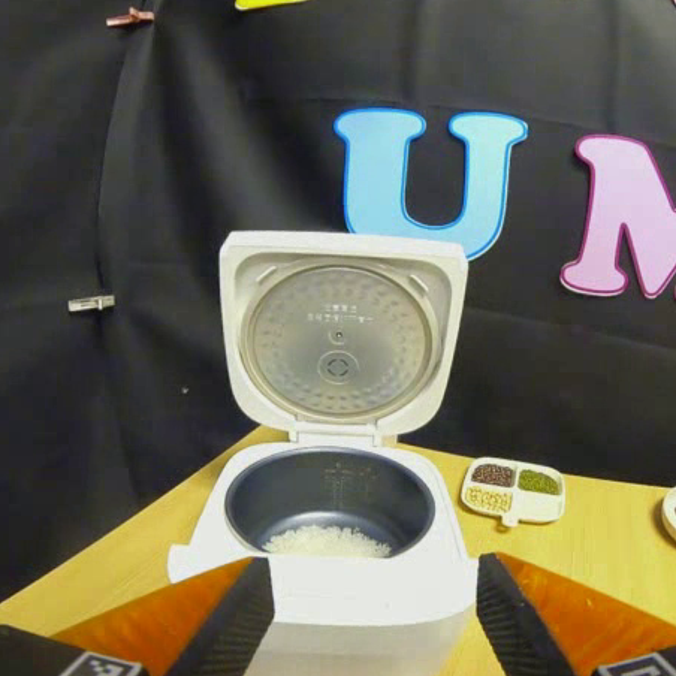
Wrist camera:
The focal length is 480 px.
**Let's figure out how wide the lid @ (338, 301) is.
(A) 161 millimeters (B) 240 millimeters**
(B) 240 millimeters

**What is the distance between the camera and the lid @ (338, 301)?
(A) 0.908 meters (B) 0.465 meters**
(B) 0.465 meters

